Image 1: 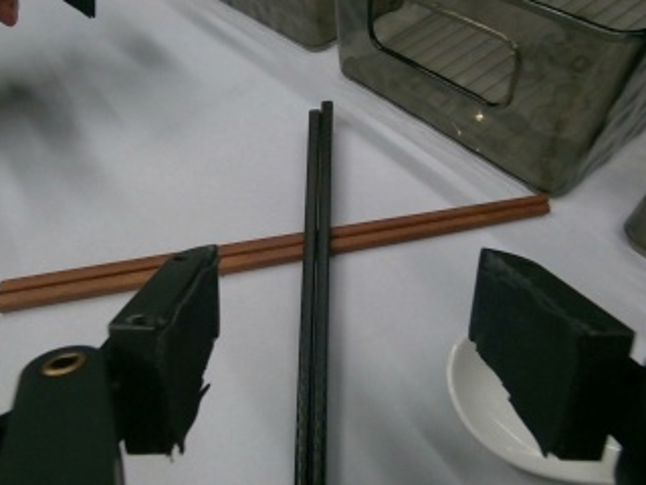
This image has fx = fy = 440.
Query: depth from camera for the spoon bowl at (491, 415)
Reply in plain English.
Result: 13.9 cm from the camera.
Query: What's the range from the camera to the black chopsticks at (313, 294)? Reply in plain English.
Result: I'd estimate 17.8 cm.
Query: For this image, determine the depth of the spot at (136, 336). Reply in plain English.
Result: Approximately 6.6 cm.
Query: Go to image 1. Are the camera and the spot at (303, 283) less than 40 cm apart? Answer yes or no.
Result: Yes.
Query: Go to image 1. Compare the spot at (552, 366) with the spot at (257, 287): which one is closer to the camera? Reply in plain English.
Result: The spot at (552, 366), it seems.
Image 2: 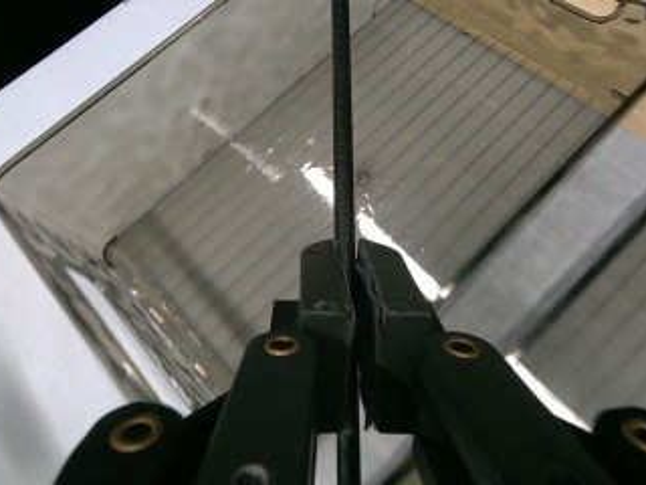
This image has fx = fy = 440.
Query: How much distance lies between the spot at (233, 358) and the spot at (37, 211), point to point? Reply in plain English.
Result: 10.9 cm or so.
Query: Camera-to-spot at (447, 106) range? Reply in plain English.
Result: It's 24.3 cm away.
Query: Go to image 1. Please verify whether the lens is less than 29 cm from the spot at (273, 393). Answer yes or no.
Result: Yes.
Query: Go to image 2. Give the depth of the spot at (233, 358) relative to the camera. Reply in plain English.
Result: It's 20.5 cm away.
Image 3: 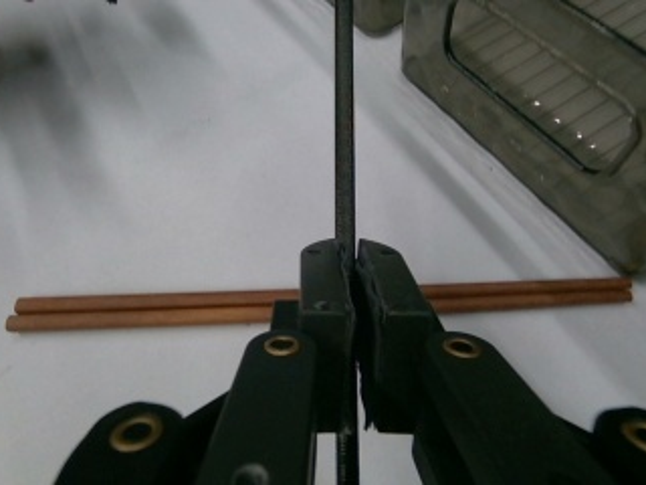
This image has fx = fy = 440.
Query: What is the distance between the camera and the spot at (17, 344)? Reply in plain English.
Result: Roughly 18.7 cm from the viewpoint.
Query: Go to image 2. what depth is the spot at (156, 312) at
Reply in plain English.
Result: Its depth is about 21.8 cm.
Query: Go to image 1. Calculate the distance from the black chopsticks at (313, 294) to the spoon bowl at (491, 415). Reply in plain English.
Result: That's roughly 7.6 cm.
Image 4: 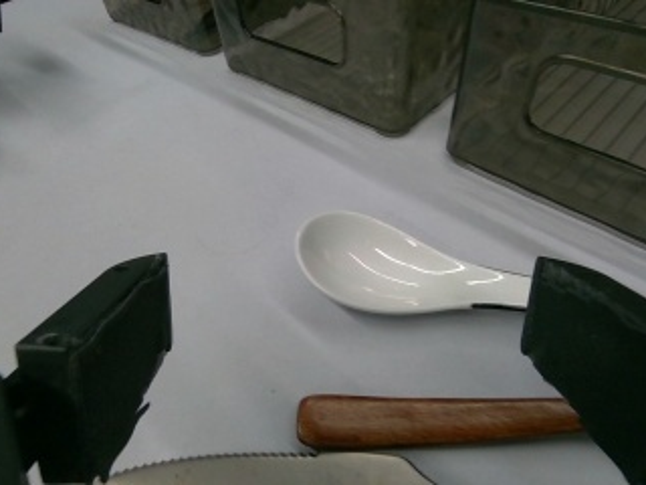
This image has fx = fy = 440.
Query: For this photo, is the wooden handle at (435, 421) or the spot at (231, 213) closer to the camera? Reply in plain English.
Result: The wooden handle at (435, 421), it seems.
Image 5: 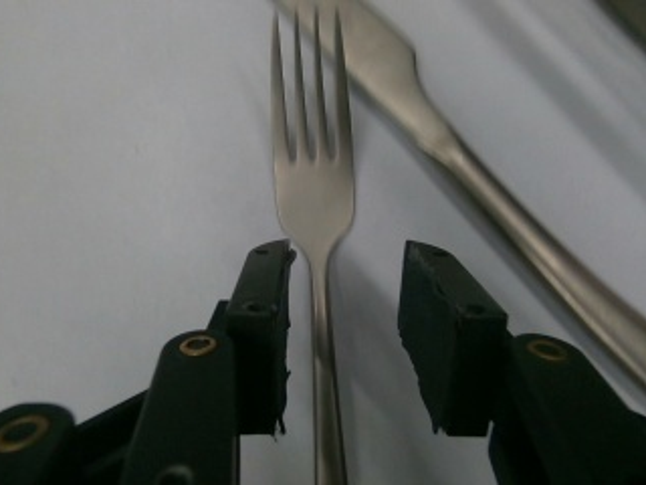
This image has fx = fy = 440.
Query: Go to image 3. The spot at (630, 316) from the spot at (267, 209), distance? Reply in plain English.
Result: About 14.9 cm apart.
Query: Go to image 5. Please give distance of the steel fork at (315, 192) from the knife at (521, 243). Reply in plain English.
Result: Somewhere around 6.2 cm.
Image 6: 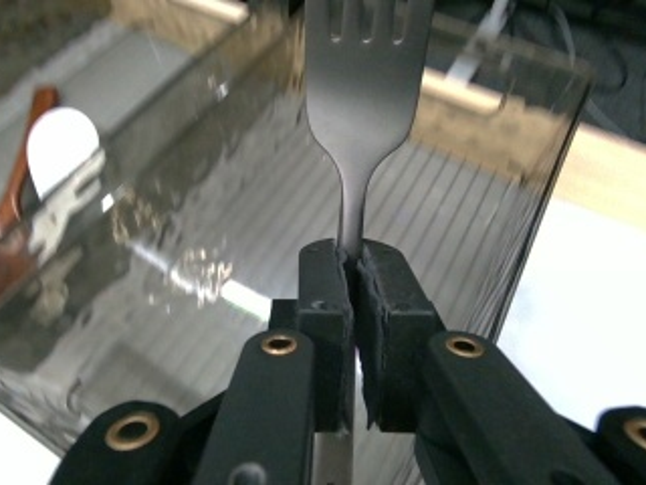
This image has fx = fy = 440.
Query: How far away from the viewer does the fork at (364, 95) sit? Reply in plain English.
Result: Roughly 8.1 cm.
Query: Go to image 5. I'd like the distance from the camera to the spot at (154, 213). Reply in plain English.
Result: 12.9 cm from the camera.
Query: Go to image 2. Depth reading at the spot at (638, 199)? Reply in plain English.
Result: Estimated at 21.2 cm.
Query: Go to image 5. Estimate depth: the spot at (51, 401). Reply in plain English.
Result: The spot at (51, 401) sits about 12.3 cm away.
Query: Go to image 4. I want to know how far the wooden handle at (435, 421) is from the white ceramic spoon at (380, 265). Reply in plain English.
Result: Straight line: 5.9 cm.
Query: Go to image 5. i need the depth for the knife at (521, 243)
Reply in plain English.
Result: Maybe 13.2 cm.
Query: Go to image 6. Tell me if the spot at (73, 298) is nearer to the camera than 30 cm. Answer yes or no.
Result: Yes.
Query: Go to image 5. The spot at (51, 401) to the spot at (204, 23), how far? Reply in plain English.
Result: I'd say 12.3 cm.
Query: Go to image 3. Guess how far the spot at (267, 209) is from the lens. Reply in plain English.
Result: About 20.3 cm from the camera.
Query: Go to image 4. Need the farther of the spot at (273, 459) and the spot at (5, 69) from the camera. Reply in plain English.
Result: The spot at (5, 69) is farther.
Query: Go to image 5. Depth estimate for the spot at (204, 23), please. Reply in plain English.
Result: I'd estimate 13.6 cm.
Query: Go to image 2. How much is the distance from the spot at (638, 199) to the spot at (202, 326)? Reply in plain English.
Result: I'd say 21.6 cm.
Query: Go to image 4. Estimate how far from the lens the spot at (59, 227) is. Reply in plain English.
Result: Maybe 21.6 cm.
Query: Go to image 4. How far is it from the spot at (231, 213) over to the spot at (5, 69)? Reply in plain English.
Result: ~28.8 cm
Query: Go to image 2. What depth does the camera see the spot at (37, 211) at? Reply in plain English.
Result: 18.6 cm or so.
